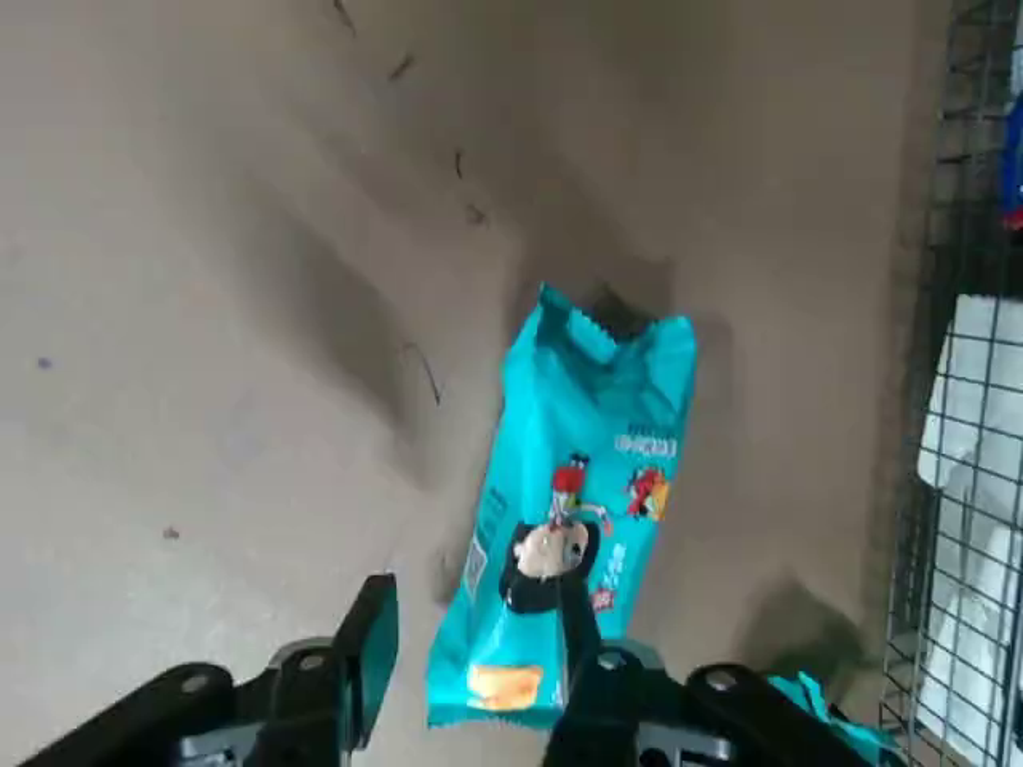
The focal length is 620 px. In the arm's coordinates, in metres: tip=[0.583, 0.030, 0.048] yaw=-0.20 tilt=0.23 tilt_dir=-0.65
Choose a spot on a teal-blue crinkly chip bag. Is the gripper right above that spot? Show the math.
Teal-blue crinkly chip bag: pixel (569, 534)
Going straight down, the gripper lands at: (467, 558)
Offset right in the image ≈ 0.026 m
Offset up in the image ≈ 0.012 m
Image right, in the arm's axes = (cos(yaw), sin(yaw)) = (cos(-0.20), sin(-0.20)) = (0.980, -0.199)
Image up, in the arm's axes = (-sin(yaw), cos(yaw)) = (0.199, 0.980)
Move = offset right × image right + offset up × image up = 0.026 × (0.980, -0.199) + 0.012 × (0.199, 0.980) = (0.028, 0.007) m
Goal = tip + move = (0.583, 0.030) + (0.028, 0.007) = (0.611, 0.037) m
Distance to move = √(0.028² + 0.007²) = 0.029 m
Lined up (within 0.02 m)? 0.029 ≥ 0.02, so no
